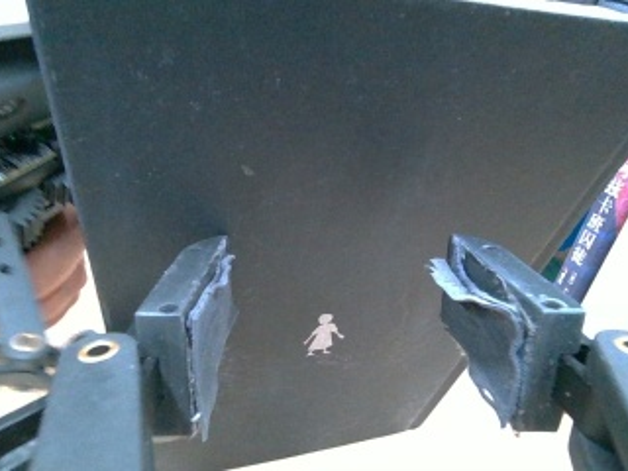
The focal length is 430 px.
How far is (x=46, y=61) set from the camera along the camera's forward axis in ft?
0.25

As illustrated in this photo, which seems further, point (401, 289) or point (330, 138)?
point (401, 289)

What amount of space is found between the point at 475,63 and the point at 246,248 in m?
0.07

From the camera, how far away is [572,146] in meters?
0.13

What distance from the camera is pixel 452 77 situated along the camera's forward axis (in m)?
0.10

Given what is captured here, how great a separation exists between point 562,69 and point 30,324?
6.05 inches

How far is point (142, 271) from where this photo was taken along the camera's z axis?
0.09 meters

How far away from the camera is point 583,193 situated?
0.473 feet

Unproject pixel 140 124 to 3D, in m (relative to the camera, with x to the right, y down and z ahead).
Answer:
(-0.036, -0.023, 0.088)

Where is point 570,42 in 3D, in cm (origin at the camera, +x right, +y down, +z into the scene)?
(6.2, -4.7, 10.4)

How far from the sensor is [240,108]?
0.303 feet

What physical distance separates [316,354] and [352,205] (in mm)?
68

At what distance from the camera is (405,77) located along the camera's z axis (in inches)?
3.89

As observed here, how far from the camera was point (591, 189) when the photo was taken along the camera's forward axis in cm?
14.4

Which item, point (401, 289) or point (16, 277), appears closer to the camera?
point (16, 277)

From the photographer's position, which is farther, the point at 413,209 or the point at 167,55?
the point at 413,209

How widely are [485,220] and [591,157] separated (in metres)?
0.04

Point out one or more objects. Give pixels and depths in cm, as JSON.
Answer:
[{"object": "dark cover", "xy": [358, 165], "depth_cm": 11.1}]
